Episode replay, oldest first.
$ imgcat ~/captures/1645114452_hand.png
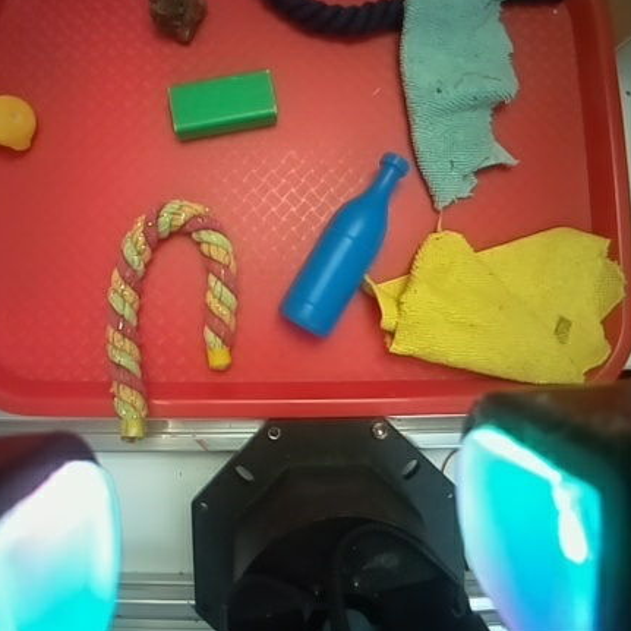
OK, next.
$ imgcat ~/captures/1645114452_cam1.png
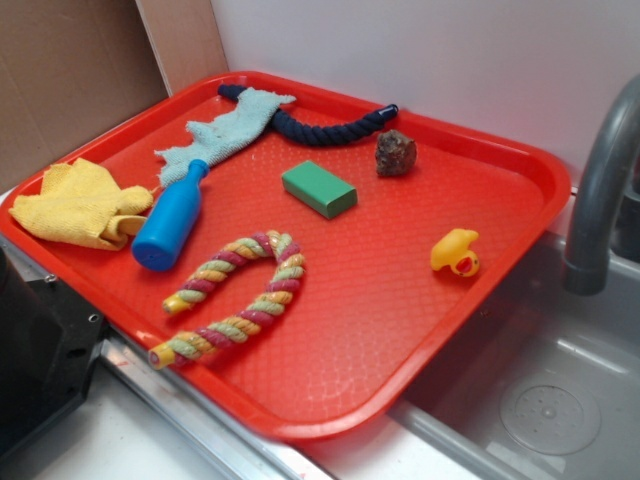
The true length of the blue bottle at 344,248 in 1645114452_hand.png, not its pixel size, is 10.9 centimeters.
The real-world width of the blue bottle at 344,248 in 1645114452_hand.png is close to 3.1 centimeters.
